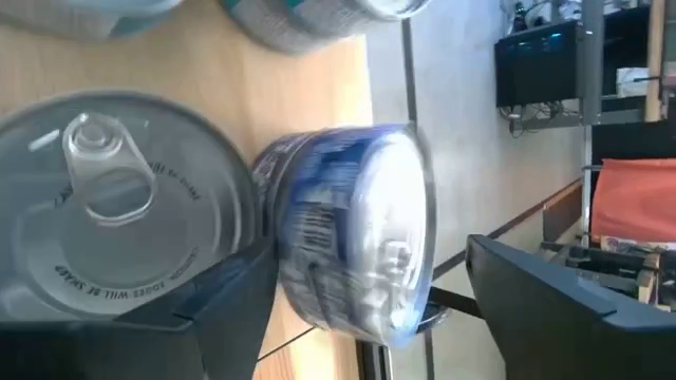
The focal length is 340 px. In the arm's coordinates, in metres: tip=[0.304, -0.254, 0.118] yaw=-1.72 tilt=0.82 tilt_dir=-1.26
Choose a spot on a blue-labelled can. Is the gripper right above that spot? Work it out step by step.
Blue-labelled can: pixel (349, 243)
Where the gripper would land: (335, 241)
Offset right in the picture ~ 0.003 m
Offset up in the picture ~ -0.001 m
Picture right, in the arm's axes = (cos(yaw), sin(yaw)) = (cos(-1.72), sin(-1.72)) = (-0.149, -0.989)
Picture up, in the arm's axes = (-sin(yaw), cos(yaw)) = (0.989, -0.149)
Move = offset right * picture right + offset up * picture up = 0.003 * (-0.149, -0.989) + (-0.001) * (0.989, -0.149) = (-0.001, -0.003) m
New position = tip + move = (0.304, -0.254) + (-0.001, -0.003) = (0.303, -0.257) m
Length of the move = sqrt((-0.001)**2 + (-0.003)**2) = 0.003 m
Lined up (within 0.02 m)? 0.003 < 0.02, so yes
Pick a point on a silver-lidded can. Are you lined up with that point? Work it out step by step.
Silver-lidded can: pixel (106, 211)
Where the gripper would land: (335, 241)
Offset right in the picture ~ -0.064 m
Offset up in the picture ~ 0.013 m
Picture right, in the arm's axes = (cos(yaw), sin(yaw)) = (cos(-1.72), sin(-1.72)) = (-0.149, -0.989)
Picture up, in the arm's axes = (-sin(yaw), cos(yaw)) = (0.989, -0.149)
Move = offset right * picture right + offset up * picture up = -0.064 * (-0.149, -0.989) + 0.013 * (0.989, -0.149) = (0.022, 0.061) m
New position = tip + move = (0.304, -0.254) + (0.022, 0.061) = (0.326, -0.193) m
Length of the move = sqrt(0.022**2 + 0.061**2) = 0.065 m
Lined up (within 0.02 m)? 0.065 >= 0.02, so no
